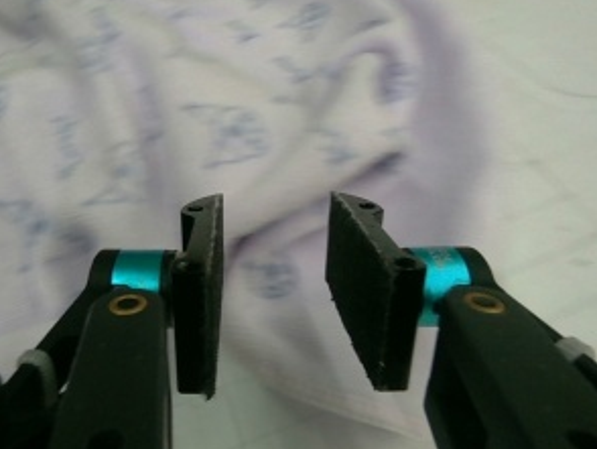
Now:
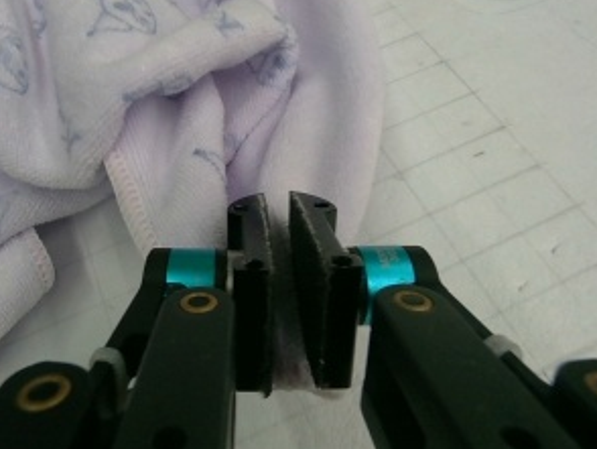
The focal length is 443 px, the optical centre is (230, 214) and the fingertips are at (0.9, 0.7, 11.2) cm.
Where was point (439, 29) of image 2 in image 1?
[526, 128]
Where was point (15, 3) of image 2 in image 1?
[133, 115]
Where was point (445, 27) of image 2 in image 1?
[533, 126]
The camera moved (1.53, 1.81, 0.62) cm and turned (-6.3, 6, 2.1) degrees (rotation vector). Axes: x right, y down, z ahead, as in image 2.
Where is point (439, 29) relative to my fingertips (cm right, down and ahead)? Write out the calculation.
Same point in image 1: (526, 128)
Lens distortion: small
Without the rotation = (526, 128) rotated by (6.3, -6, -2.1) degrees = (466, 73)
Parallax in y = 73 − 29 = 44 px
Pixels from centre = 73 − 214 = -141 px
Depth = (focal length × move down − pixels from centre × move ahead) ÷ parallax = (443 × 1.81 − (-141) × 0.62) ÷ 44 = (801.83 − (-87.42)) ÷ 44 = 889.25 ÷ 44 = 20.2 cm
Right of the camera = (x − centre x) × depth ÷ focal length = (439 − 230) × 20.2 ÷ 443 = 9.5 cm
Down from the camera = (y − centre y) × depth ÷ focal length = (29 − 214) × 20.2 ÷ 443 = -8.4 cm
Offset = (right, down, depth) − fingertips = (9.5, -8.4, 20.2) − (0.9, 0.7, 11.2) = (8.6, -9.1, 9.0) cm
If I closed now, would that point be between the fingertips? no
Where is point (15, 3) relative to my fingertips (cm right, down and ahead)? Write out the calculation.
Same point in image 1: (133, 115)
Lens distortion: small
Without the rotation = (133, 115) rotated by (6.3, -6, -2.1) degrees = (74, 63)
Parallax in y = 63 − 3 = 60 px
Pixels from centre = 63 − 214 = -151 px
Depth = (focal length × move down − pixels from centre × move ahead) ÷ parallax = (443 × 1.81 − (-151) × 0.62) ÷ 60 = (801.83 − (-93.62)) ÷ 60 = 895.45 ÷ 60 = 14.9 cm
Right of the camera = (x − centre x) × depth ÷ focal length = (15 − 230) × 14.9 ÷ 443 = -7.2 cm
Down from the camera = (y − centre y) × depth ÷ focal length = (3 − 214) × 14.9 ÷ 443 = -7.1 cm
Offset = (right, down, depth) − fingertips = (-7.2, -7.1, 14.9) − (0.9, 0.7, 11.2) = (-8.1, -7.8, 3.7) cm
If I closed now, would that point be between the fingertips? no
